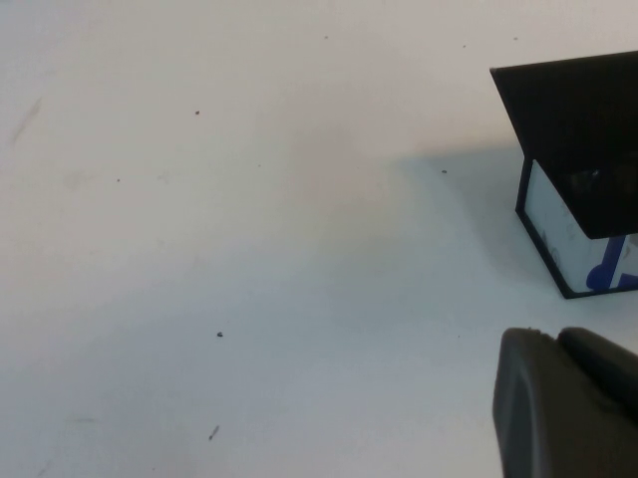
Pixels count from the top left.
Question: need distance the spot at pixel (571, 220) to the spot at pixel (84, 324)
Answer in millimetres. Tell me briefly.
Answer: Best guess: 237mm.

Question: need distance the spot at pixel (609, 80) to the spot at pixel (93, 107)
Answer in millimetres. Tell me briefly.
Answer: Best guess: 330mm.

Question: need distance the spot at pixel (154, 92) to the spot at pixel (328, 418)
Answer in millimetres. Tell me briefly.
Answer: Best guess: 285mm.

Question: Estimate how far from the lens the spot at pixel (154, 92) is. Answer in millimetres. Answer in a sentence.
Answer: The camera is 436mm from the spot at pixel (154, 92).

